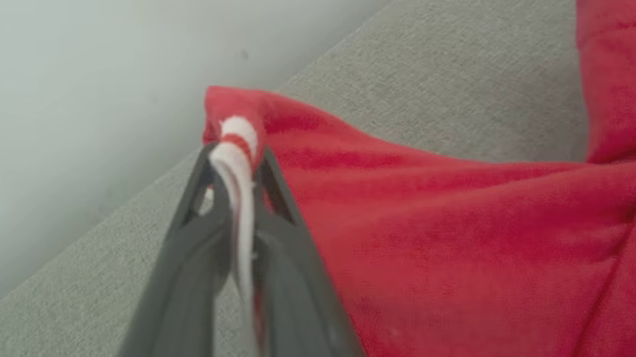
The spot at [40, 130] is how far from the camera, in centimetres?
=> Approximately 30.8 cm
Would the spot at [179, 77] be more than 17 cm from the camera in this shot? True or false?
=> True
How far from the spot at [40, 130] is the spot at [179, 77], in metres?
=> Approximately 0.116 m
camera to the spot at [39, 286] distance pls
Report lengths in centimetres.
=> Approximately 23.3 cm
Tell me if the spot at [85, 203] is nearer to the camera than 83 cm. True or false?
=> True
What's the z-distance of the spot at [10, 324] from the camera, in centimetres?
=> Approximately 22.1 cm
